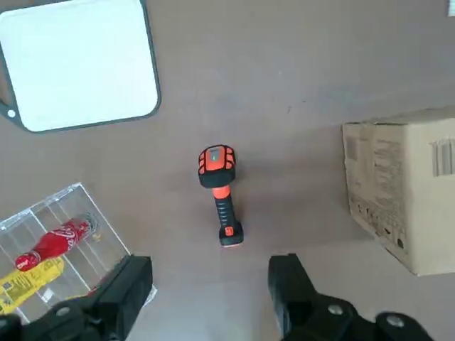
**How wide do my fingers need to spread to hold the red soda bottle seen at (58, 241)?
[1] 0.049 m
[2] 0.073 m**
[1]

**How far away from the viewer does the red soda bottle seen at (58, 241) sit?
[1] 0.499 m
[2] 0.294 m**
[1]

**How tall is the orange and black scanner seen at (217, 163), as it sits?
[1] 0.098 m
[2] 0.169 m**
[1]

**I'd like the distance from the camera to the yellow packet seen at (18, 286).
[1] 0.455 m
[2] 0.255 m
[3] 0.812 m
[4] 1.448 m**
[1]

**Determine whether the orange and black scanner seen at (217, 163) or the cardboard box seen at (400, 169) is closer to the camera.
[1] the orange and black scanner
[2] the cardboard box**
[2]

